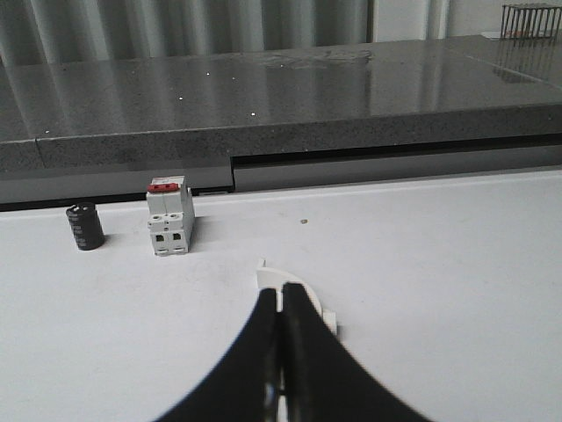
the spot at pixel column 465, row 223 z distance from camera (inches): 19.2
the spot at pixel column 388, row 342 z distance from camera (inches): 13.4
the spot at pixel column 18, row 154 z distance from camera (inches): 21.4
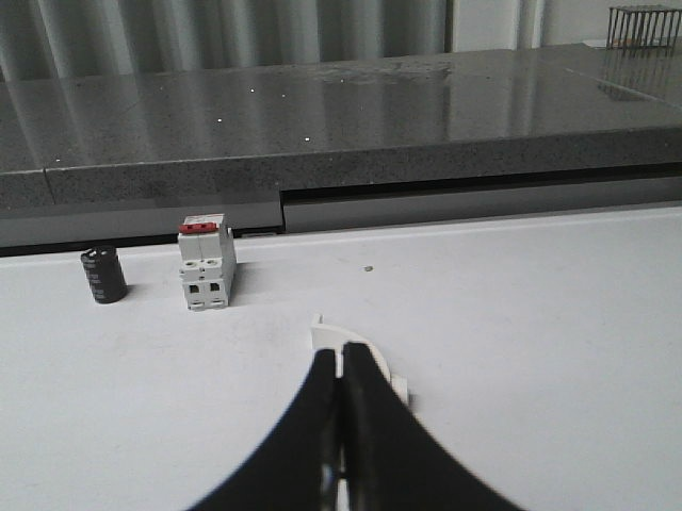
the spot at pixel column 345, row 423 z distance from camera (inches): 3.7
the spot at pixel column 639, row 112 z distance from camera (inches): 23.5
the spot at pixel column 152, row 460 z distance from camera (inches): 12.7
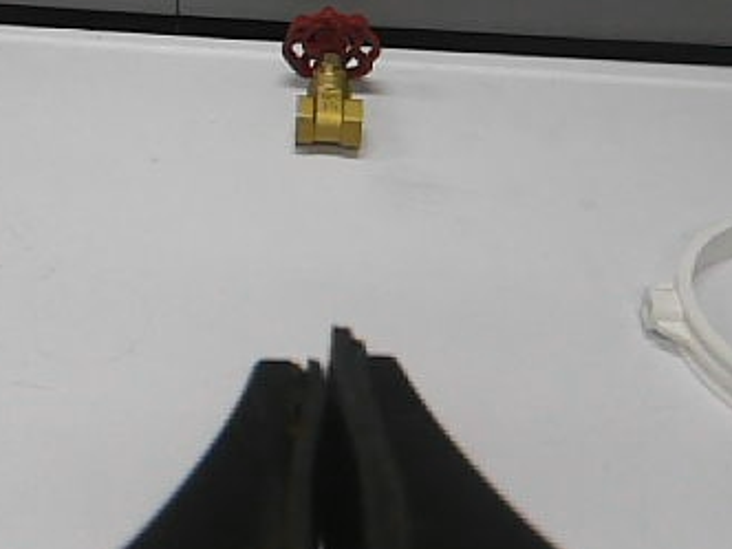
the spot at pixel column 382, row 499 z distance from camera (inches): 3.6
the spot at pixel column 327, row 109 z distance from camera (inches): 21.1
the spot at pixel column 600, row 223 z distance from camera (inches): 20.8
